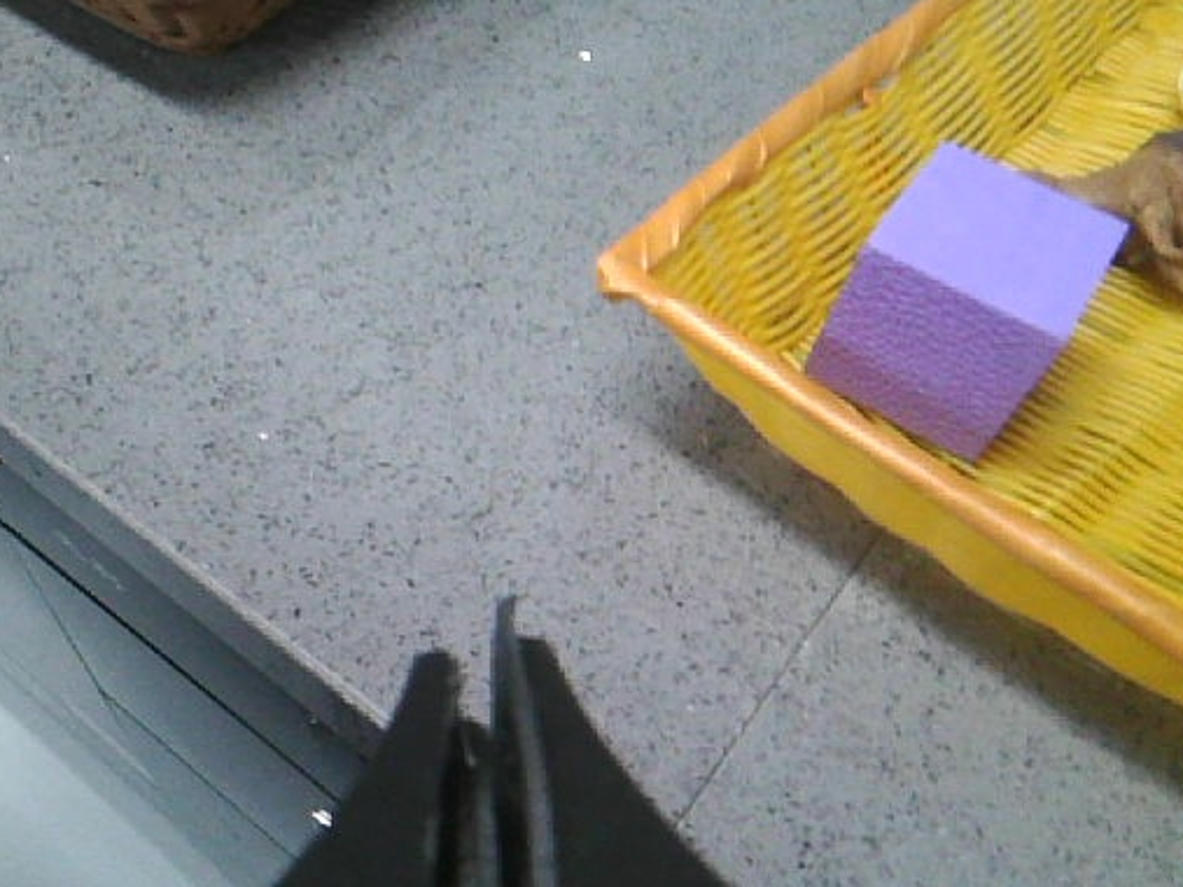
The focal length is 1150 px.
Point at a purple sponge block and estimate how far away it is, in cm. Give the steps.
Pixel: (976, 274)
Opposite edges: (898, 421), (1027, 178)
Size in the image = sqrt((1027 - 898)^2 + (421 - 178)^2) = 275 px
Real size ≈ 8.1 cm
Depth = focal length * real size / size in the image = 1150 * 8.1 / 275 = 33.9 cm
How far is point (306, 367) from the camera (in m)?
0.40
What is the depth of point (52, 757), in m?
1.19
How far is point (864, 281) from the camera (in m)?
0.34
